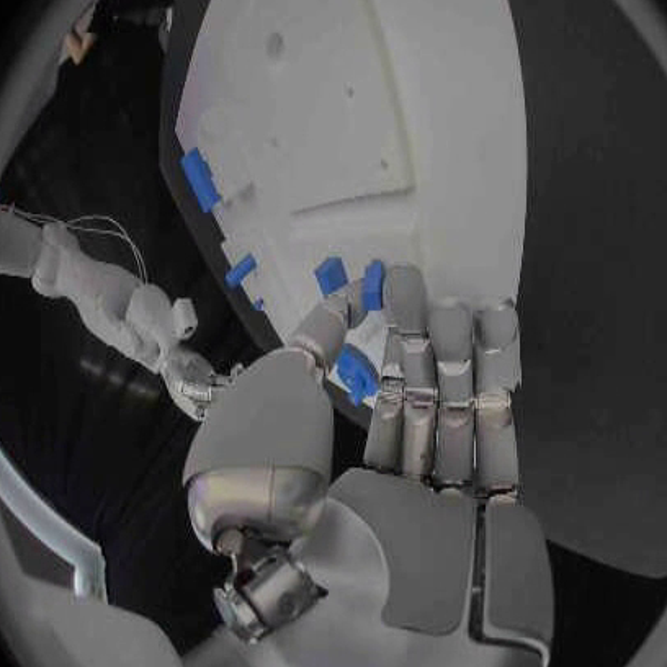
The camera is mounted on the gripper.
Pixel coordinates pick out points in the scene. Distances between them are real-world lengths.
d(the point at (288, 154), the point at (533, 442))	24.4 centimetres
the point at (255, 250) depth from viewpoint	23.6 centimetres
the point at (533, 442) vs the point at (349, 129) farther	the point at (533, 442)
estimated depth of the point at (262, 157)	15.0 centimetres
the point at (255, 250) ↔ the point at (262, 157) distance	9.8 centimetres
